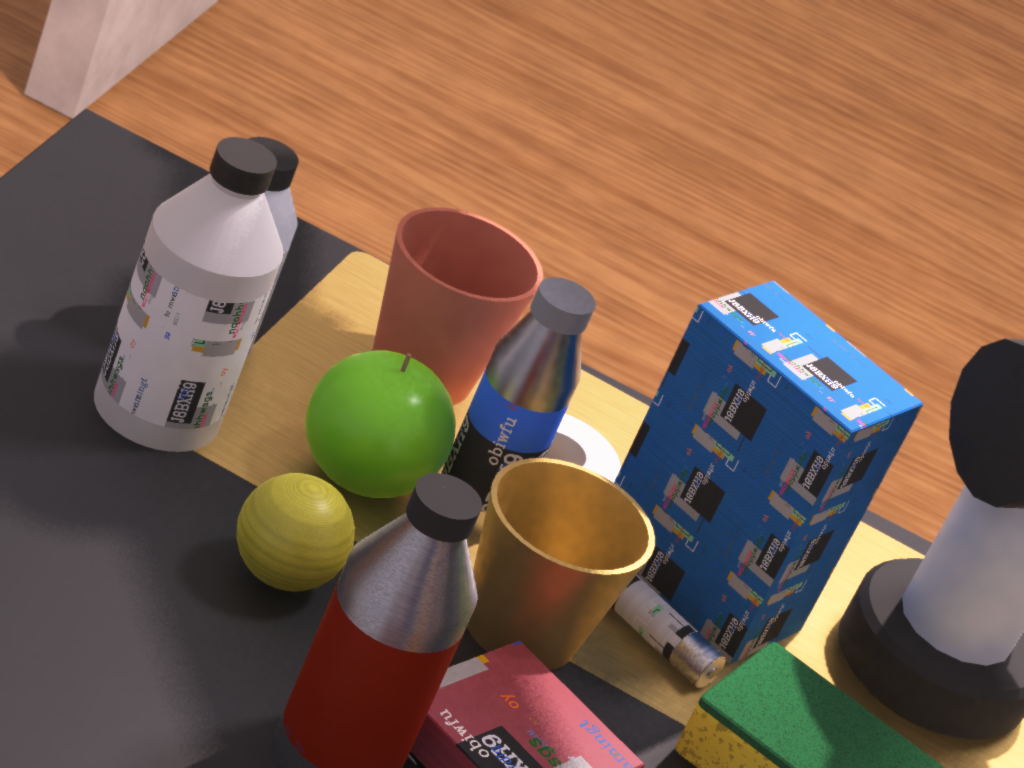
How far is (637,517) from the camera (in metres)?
1.40

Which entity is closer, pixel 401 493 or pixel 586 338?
pixel 401 493

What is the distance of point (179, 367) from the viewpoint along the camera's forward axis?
4.616 ft

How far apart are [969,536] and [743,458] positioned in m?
0.12

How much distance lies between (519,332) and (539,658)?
0.532 feet

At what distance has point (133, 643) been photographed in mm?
1315

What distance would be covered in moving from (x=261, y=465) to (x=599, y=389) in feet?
0.81

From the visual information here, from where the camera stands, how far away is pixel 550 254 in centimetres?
299.4

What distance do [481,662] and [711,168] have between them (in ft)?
6.48

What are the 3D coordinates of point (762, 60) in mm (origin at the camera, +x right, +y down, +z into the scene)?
(310, -401, 3543)

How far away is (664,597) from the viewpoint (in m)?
1.48

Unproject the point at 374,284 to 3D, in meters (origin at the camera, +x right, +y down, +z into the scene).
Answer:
(-0.078, -0.057, 1.627)

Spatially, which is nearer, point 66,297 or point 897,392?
point 897,392

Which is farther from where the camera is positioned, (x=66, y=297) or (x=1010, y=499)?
(x=66, y=297)

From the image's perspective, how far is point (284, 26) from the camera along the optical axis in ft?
10.45

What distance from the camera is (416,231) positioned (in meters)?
1.55

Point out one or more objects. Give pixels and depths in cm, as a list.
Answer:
- battery (669, 633): 143.3 cm
- cup (444, 311): 150.4 cm

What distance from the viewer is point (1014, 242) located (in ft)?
11.12
